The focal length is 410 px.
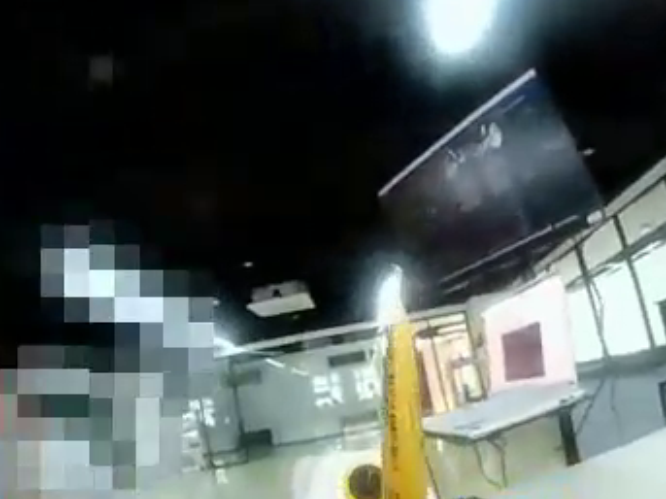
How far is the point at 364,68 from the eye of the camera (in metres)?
2.25

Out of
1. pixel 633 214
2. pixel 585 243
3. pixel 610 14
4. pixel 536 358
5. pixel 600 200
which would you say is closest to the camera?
pixel 600 200

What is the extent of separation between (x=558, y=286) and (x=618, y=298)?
14.592 ft

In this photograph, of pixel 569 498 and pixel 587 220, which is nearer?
pixel 569 498

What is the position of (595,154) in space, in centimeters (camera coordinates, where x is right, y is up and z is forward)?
(227.6, 95.5, 308.1)

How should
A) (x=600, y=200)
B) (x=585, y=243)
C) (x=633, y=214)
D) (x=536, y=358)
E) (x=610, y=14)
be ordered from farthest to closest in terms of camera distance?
(x=585, y=243), (x=633, y=214), (x=610, y=14), (x=536, y=358), (x=600, y=200)

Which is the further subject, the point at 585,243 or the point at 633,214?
the point at 585,243

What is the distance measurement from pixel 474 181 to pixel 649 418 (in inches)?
76.67

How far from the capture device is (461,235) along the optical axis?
89.9 centimetres

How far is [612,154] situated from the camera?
305.4cm

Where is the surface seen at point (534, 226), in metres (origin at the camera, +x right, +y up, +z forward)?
(0.383, 0.054, 0.723)

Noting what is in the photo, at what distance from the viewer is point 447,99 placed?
2517mm

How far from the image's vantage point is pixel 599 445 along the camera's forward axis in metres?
2.12

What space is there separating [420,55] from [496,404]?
80.35 inches

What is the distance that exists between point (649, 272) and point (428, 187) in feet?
13.06

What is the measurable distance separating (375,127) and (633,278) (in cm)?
340.0

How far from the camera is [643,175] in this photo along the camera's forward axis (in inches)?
131.32

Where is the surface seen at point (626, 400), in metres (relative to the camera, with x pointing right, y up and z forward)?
(1.735, -0.864, 1.868)

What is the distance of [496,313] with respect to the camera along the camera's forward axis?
0.92 meters

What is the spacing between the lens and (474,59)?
7.187ft

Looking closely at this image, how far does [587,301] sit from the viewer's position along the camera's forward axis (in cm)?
462.1

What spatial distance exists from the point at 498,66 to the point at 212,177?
2115 millimetres

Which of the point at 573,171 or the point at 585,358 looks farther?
the point at 585,358
